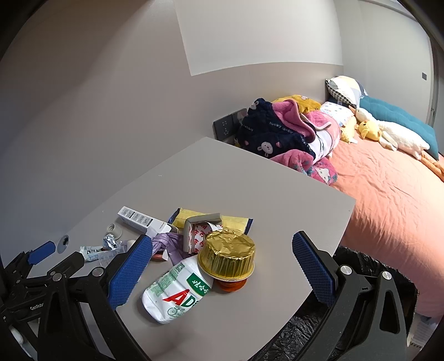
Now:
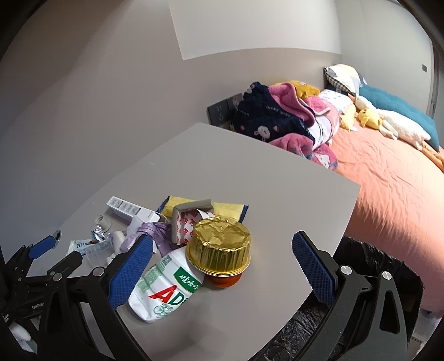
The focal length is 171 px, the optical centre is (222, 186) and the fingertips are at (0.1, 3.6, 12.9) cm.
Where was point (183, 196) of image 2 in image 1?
[192, 209]
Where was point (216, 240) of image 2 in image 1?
[225, 249]
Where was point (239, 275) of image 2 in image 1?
[244, 280]
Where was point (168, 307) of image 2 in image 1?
[181, 309]
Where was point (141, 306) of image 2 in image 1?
[155, 308]
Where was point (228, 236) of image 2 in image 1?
[235, 247]
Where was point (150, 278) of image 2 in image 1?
[164, 283]
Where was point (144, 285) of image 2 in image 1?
[158, 289]
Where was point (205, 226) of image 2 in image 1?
[215, 237]
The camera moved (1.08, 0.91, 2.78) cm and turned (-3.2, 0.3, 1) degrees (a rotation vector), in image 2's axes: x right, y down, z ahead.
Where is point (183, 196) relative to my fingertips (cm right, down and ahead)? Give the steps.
In image 1: (192, 209)
Lens distortion: small
With the camera's turn undone = (192, 209) rotated by (3.2, -0.3, -1) degrees = (192, 200)
Disparity in x = 192 − 183 = 9 px, too small to triangulate
Depth by eye ≈ 31.4 cm
Right of the camera = (x − centre x) × depth ÷ focal length = (183 − 222) × 31.4 ÷ 171 = -7.2 cm
Down from the camera = (y − centre y) × depth ÷ focal length = (196 − 186) × 31.4 ÷ 171 = 1.8 cm
Offset = (right, down, depth) − fingertips = (-7.2, 1.8, 31.4) − (0.1, 3.6, 12.9) = (-7.3, -1.8, 18.5) cm
Is that point where the fingertips would close? no
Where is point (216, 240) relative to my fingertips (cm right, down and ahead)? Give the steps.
In image 1: (225, 249)
Lens distortion: small
With the camera's turn undone = (225, 249) rotated by (3.2, -0.3, -1) degrees = (225, 238)
Disparity in x = 225 − 216 = 9 px, too small to triangulate
Depth by eye ≈ 17.8 cm
Right of the camera ≈ -0.6 cm
Down from the camera ≈ 5.8 cm
Offset = (right, down, depth) − fingertips = (-0.6, 5.8, 17.8) − (0.1, 3.6, 12.9) = (-0.7, 2.2, 4.9) cm
Is that point where the fingertips would close? no
